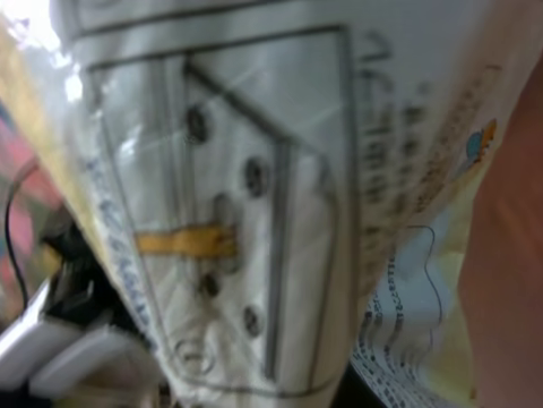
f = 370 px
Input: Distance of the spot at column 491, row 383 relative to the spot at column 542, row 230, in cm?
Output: 15.2
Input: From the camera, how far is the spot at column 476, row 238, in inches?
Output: 15.4
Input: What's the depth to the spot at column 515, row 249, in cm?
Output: 36.1
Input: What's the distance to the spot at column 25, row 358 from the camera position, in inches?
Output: 17.6
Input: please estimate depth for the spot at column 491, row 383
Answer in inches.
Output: 12.5
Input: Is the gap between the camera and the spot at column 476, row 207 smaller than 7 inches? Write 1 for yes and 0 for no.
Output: 0
